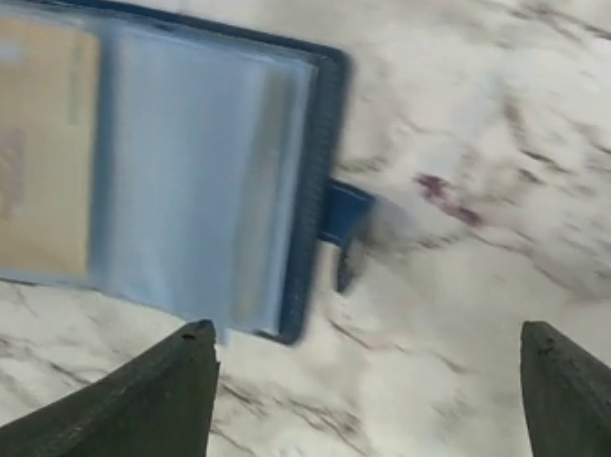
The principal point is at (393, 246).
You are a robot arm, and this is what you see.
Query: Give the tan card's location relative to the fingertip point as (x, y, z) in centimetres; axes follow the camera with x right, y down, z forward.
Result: (-11.6, -7.0, 7.5)
